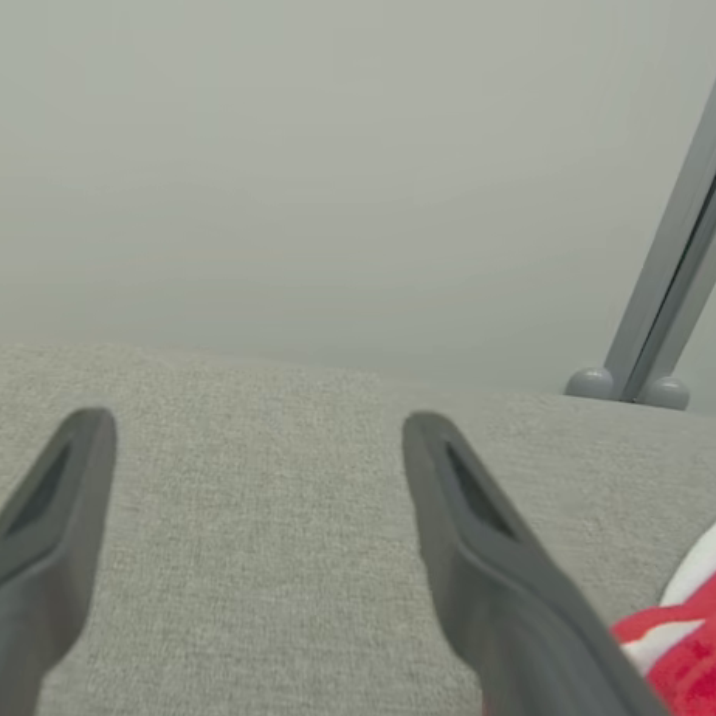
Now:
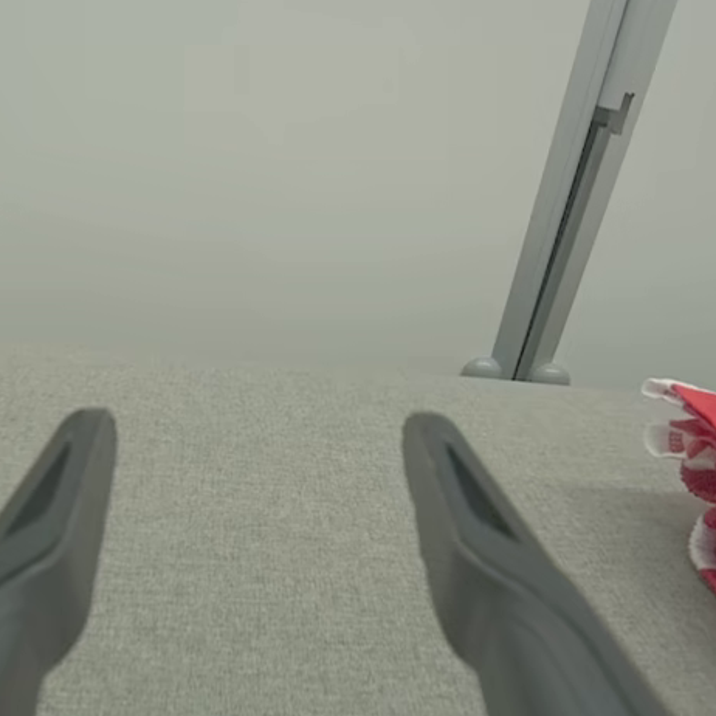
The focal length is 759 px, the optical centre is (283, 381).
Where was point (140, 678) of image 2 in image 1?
out of view
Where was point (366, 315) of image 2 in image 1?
[467, 315]
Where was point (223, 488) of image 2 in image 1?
[355, 544]
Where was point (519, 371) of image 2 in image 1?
[633, 383]
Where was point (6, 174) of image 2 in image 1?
[88, 148]
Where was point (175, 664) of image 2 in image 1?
out of view
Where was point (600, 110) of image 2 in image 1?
out of view
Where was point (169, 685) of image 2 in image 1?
out of view
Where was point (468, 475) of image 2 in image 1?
on the gripper
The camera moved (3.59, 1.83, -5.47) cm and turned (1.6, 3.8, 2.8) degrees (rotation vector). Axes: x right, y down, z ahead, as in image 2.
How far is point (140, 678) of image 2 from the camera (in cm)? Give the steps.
Match in image 1: out of view, so can't triangulate
Estimated depth ≈ 23.4 cm
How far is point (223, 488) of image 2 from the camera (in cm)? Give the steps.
Match in image 1: (355, 544)
Lens distortion: small
Corrected for the turn = (355, 544) rotated by (-1.6, -3.8, -2.8) degrees = (313, 563)
Disparity in x = 313 − 223 = 90 px
Pixels from centre = 313 − 283 = 30 px
Depth = (focal length × move right − pixels from centre × move ahead) ÷ disparity = (759 × 3.59 − 30 × (-5.47)) ÷ 90 = (2724.81 − (-164.1)) ÷ 90 = 2888.91 ÷ 90 = 32.1 cm
